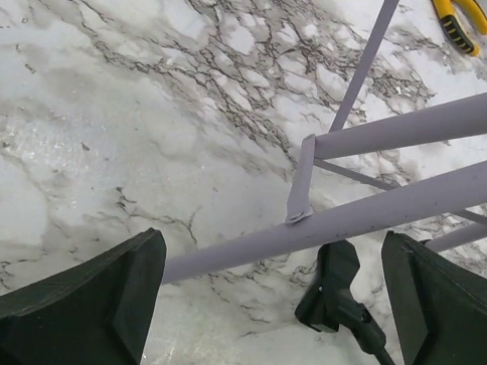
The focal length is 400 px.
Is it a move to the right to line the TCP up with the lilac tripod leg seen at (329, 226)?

yes

